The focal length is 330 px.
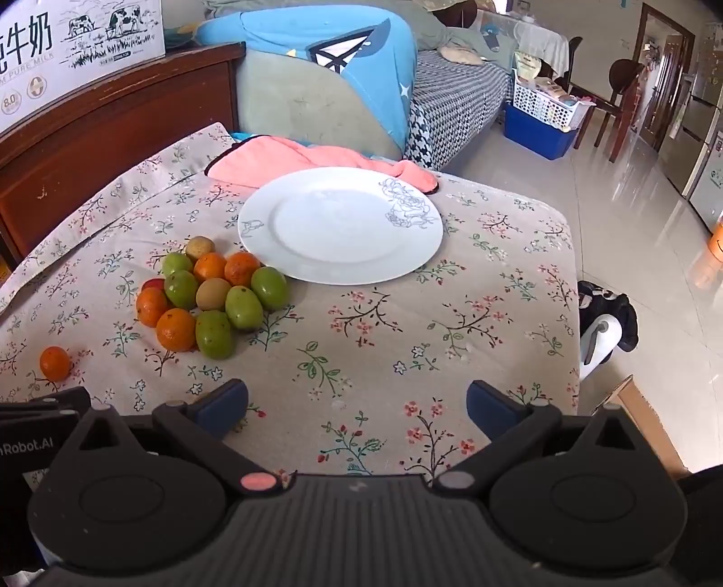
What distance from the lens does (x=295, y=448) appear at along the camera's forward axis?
0.19 metres

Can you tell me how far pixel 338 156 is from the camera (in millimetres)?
412

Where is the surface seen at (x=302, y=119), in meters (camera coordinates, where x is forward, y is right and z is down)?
(0.500, -0.090, -0.310)

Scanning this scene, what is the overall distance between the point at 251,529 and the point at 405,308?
23.4 centimetres

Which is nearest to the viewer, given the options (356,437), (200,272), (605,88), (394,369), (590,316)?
(356,437)

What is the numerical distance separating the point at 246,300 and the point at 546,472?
0.719ft

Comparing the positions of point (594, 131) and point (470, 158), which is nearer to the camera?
point (470, 158)

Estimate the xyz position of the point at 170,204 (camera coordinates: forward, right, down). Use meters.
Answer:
(0.364, -0.234, -0.125)

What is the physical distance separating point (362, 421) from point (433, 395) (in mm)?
53

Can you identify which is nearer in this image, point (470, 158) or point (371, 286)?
point (371, 286)

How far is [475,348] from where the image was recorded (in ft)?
0.82

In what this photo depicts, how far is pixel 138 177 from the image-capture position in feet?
1.22

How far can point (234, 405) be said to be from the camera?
11.0 cm

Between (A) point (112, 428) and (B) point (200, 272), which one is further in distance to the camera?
(B) point (200, 272)

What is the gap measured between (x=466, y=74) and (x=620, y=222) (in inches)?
36.10

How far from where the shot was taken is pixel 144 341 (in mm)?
231

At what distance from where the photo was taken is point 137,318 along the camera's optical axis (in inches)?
9.75

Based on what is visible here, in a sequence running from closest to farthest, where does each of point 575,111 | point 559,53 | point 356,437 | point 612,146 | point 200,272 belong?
point 356,437, point 200,272, point 575,111, point 559,53, point 612,146

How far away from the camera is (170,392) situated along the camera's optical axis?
0.680 feet

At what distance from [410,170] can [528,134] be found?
1530 mm

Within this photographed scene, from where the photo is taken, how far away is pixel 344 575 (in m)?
0.04

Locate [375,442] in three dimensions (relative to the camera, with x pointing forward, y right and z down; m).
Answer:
(0.199, 0.012, 0.087)

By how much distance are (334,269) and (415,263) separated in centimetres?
7.0
